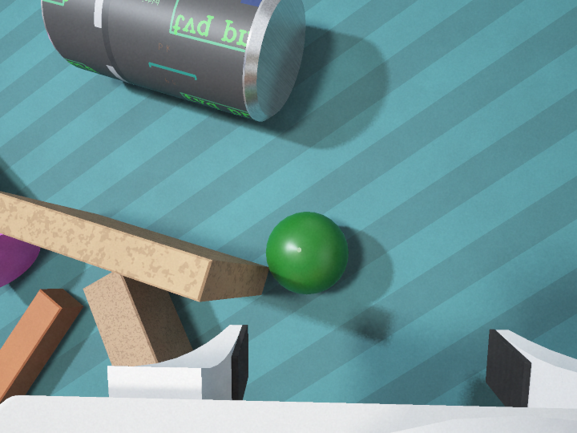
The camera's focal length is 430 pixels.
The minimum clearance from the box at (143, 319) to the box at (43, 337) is 2.9 centimeters.
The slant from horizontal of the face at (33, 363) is 90 degrees.
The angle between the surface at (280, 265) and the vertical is 52 degrees.
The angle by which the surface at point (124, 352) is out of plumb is 90 degrees.
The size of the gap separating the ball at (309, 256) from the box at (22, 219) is 0.5 centimeters.
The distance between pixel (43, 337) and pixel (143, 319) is 7.4 centimeters.
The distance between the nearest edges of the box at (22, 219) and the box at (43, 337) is 3.3 centimeters.
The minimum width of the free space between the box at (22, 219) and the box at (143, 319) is 0.4 centimeters.
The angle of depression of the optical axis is 75 degrees.
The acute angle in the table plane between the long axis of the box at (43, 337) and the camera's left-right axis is 56 degrees.
